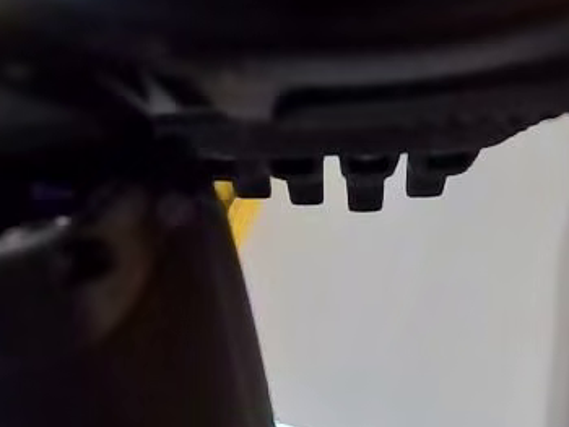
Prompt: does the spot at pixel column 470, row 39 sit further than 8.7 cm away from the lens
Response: no

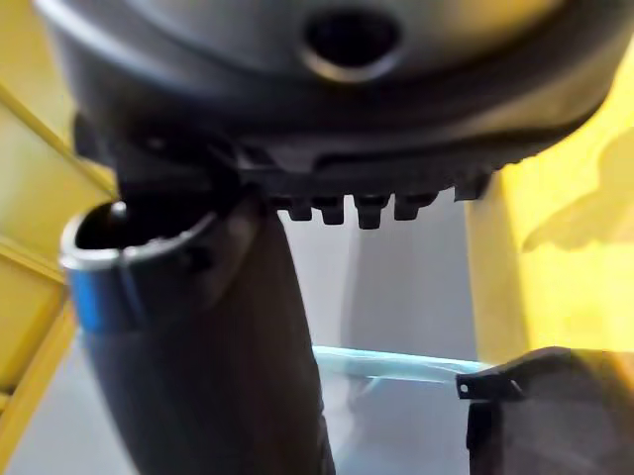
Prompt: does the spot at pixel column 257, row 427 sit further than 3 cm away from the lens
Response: yes

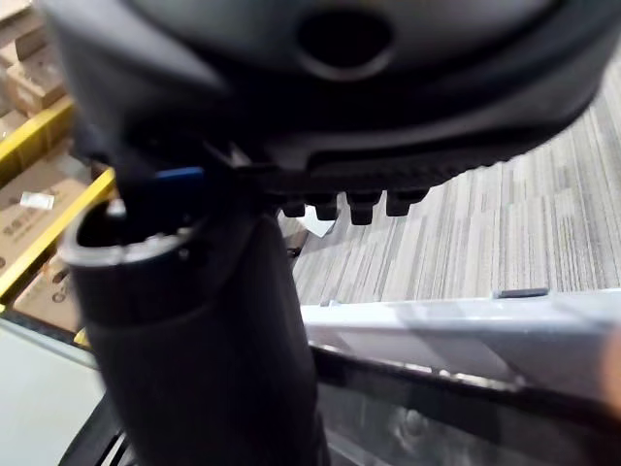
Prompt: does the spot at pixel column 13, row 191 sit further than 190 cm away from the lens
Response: no

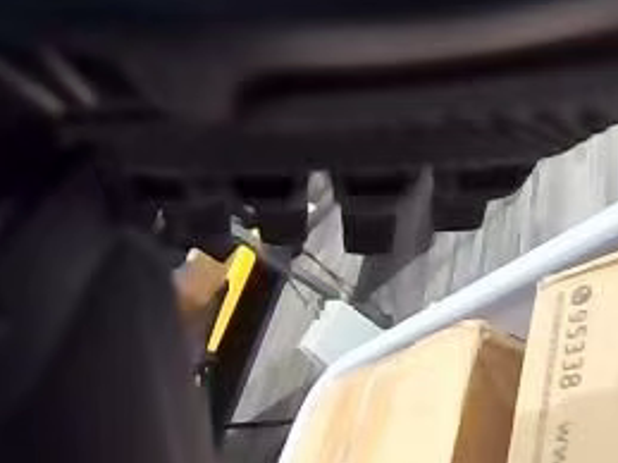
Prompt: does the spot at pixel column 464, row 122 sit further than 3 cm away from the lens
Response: yes

